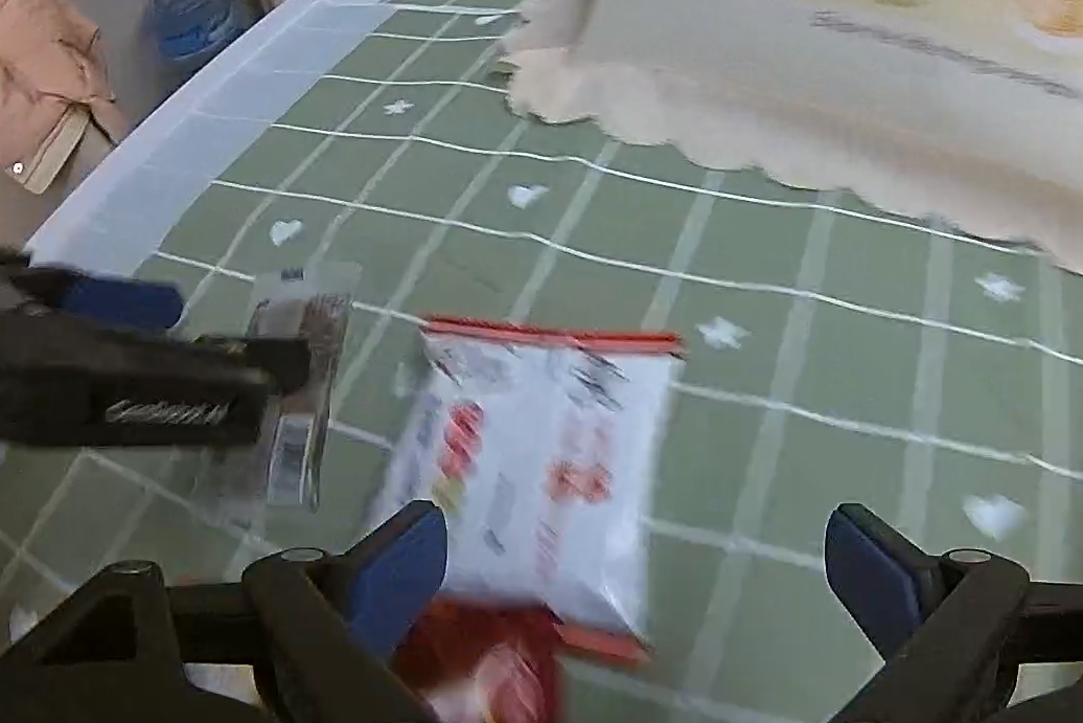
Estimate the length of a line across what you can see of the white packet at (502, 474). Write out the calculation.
True size ≈ 7.8 cm
Edges: (391, 458), (653, 496)
Apparent size = √((653 − 391)² + (496 − 458)²) = 265 px
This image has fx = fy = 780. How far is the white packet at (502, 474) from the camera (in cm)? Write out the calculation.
Distance = focal length × true size ÷ apparent size = 780 × 7.8 ÷ 265 = 23.0 cm
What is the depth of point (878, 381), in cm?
25.1
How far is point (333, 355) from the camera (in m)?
0.265
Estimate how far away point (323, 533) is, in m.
0.224
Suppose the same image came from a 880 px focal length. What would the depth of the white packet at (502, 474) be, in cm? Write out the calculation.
Distance = focal length × true size ÷ apparent size = 880 × 7.8 ÷ 265 = 25.9 cm
